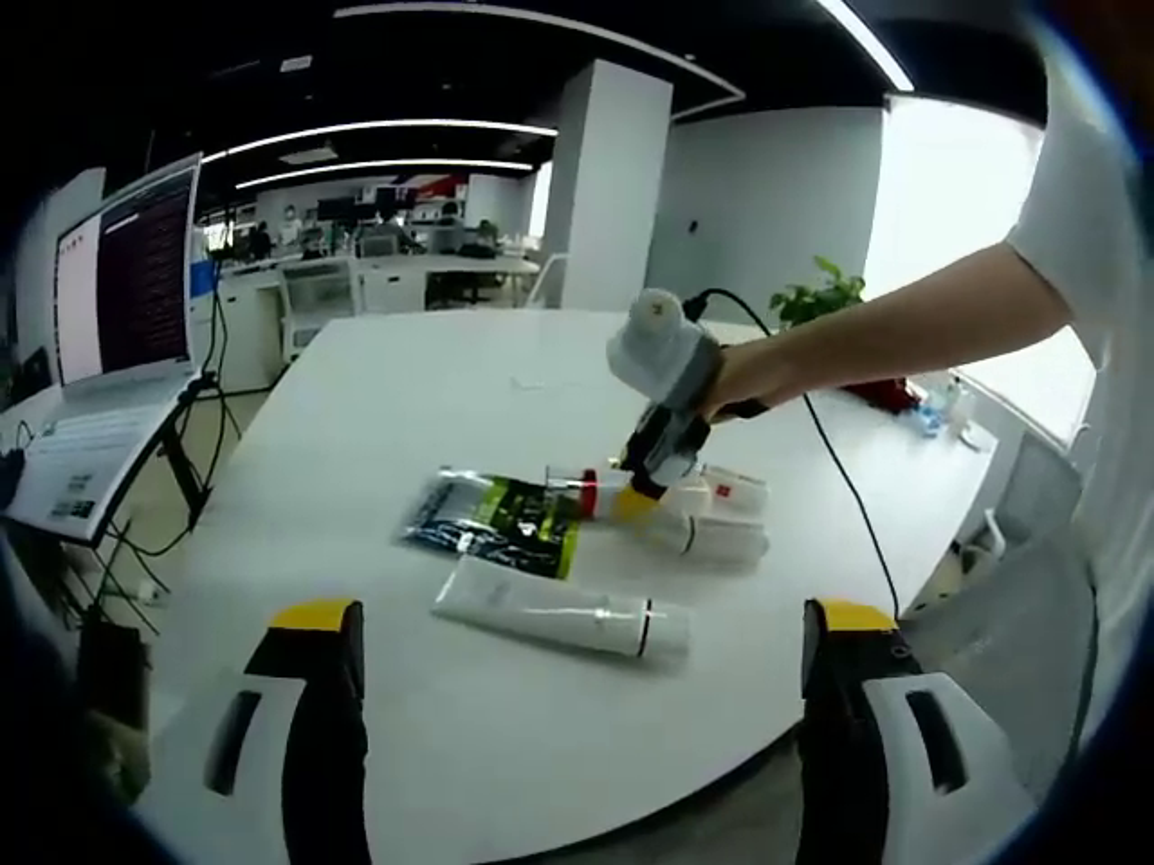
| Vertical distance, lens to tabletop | 25.3 centimeters |
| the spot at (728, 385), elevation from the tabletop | 16.4 centimeters |
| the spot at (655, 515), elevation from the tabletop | 2.0 centimeters |
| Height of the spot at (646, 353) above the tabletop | 17.8 centimeters |
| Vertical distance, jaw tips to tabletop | 14.9 centimeters |
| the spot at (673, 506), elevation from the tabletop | 2.6 centimeters |
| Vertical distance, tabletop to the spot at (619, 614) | 2.9 centimeters |
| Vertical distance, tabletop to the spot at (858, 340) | 22.8 centimeters |
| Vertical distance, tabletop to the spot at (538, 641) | 0.0 centimeters |
